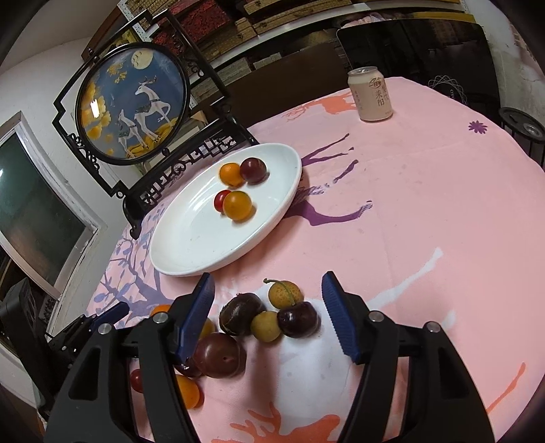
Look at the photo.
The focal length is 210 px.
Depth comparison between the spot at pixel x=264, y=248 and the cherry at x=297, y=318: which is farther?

The spot at pixel x=264, y=248.

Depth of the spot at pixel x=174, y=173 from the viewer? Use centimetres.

Roughly 48.1 centimetres from the viewpoint.

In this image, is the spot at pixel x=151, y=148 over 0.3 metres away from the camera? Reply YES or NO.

YES

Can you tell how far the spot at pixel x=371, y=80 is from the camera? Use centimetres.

24.1 centimetres from the camera.

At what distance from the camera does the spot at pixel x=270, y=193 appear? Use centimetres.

The spot at pixel x=270, y=193 sits about 27.7 centimetres away.

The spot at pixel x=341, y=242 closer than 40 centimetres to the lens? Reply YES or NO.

YES

